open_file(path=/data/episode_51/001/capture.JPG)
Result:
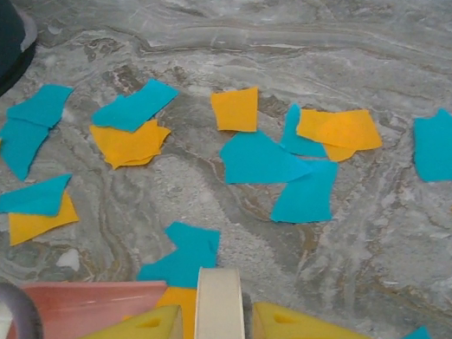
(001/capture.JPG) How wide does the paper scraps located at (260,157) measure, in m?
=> around 0.07 m
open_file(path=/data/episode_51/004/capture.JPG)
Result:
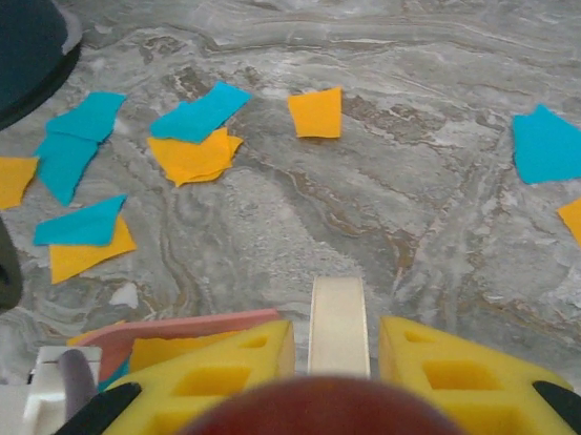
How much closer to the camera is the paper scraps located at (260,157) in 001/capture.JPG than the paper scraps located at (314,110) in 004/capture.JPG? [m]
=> 0.06 m
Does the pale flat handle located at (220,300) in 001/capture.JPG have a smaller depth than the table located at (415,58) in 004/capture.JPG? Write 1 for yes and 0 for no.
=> 1
